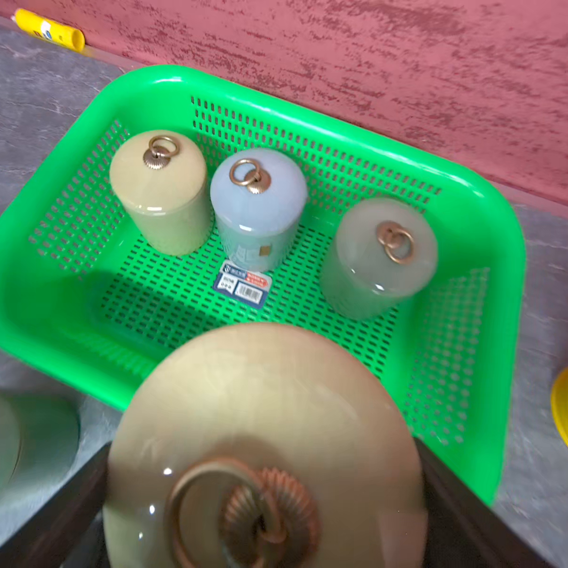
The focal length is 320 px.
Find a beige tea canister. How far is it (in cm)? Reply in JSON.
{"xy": [266, 403], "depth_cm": 7.7}
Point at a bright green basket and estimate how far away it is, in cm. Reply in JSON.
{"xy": [5, 295], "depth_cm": 22.8}
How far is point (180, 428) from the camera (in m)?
0.076
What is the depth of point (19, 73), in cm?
42.3
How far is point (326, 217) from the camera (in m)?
0.348
